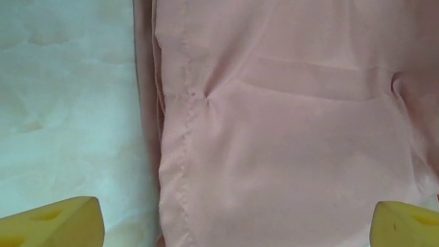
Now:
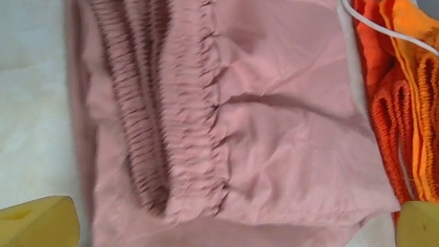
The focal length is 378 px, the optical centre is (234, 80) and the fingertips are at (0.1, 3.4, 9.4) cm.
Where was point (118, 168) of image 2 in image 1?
[183, 146]
